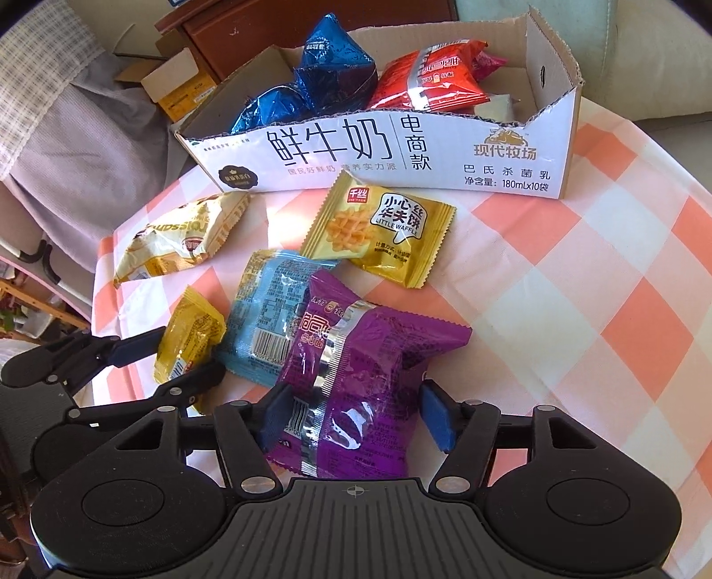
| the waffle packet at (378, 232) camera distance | 19.3 centimeters |
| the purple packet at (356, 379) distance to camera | 12.8 centimeters |
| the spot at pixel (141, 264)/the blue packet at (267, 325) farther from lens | the spot at pixel (141, 264) |
